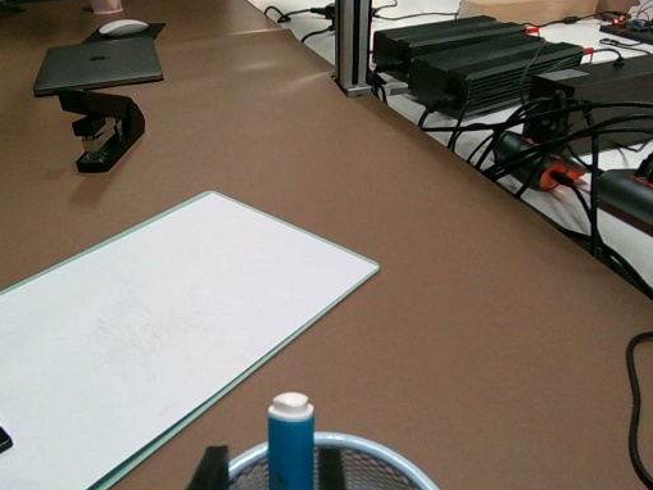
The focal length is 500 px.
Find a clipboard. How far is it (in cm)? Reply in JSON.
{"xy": [95, 358], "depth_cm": 33.9}
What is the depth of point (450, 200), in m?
0.497
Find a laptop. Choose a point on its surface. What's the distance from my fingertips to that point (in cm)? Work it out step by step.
Where the fingertips would meet: pixel (275, 478), depth: about 16.4 cm
Laptop: pixel (118, 60), depth: about 92.1 cm
Ahead = object depth - fingertip depth = 92.1 - 16.4 = 75.7 cm
Right of the fingertips: about -34.4 cm
Down from the fingertips: about -50.2 cm
Distance = sqrt(ahead^2 + right^2 + down^2) = sqrt(75.7^2 + (-34.4)^2 + (-50.2)^2) = 97.1 cm
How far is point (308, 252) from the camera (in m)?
0.433
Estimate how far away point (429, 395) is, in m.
0.308
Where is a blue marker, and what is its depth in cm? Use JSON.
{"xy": [289, 413], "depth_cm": 15.1}
